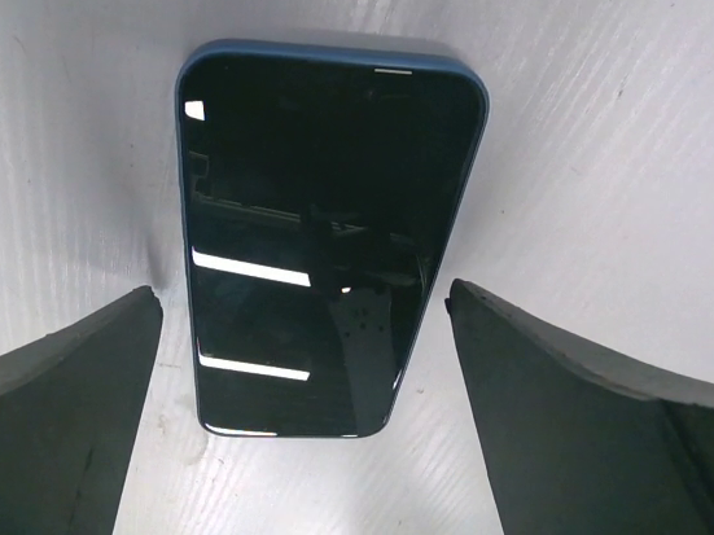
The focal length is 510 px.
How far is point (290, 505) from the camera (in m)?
0.238
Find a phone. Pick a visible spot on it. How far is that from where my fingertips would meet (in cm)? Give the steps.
Where the fingertips would meet: at (304, 290), depth ≈ 14.9 cm
Phone: at (325, 158), depth ≈ 12.1 cm
Forward = object depth − fingertip depth = 12.1 − 14.9 = -2.8 cm
Right of the fingertips ≈ 0.5 cm
Down from the fingertips ≈ -3.5 cm
Straight-line distance = √(forward² + right² + down²) = √((-2.8)² + 0.5² + (-3.5)²) = 4.5 cm
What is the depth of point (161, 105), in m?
0.120
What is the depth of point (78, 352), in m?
0.096
